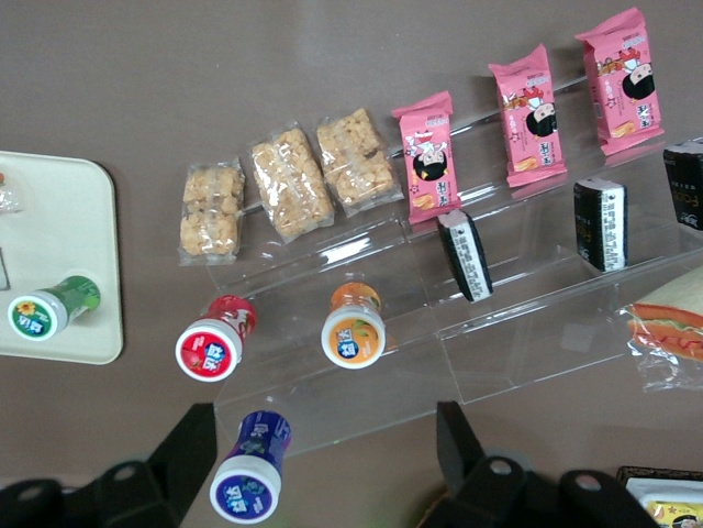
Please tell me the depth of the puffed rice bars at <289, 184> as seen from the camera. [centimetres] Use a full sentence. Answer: The distance from the camera to the puffed rice bars at <289, 184> is 45.9 centimetres.
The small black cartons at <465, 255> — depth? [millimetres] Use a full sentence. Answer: Relative to the camera, the small black cartons at <465, 255> sits at a depth of 367 millimetres.
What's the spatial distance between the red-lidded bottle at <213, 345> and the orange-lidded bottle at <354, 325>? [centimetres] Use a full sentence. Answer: Measured in 3D, the distance from the red-lidded bottle at <213, 345> to the orange-lidded bottle at <354, 325> is 12.4 centimetres.
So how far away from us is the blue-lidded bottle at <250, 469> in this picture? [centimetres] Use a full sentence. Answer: Seen from the camera, the blue-lidded bottle at <250, 469> lies at a depth of 33.0 centimetres.
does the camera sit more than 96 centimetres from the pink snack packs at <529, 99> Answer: No
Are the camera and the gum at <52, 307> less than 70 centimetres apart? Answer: Yes
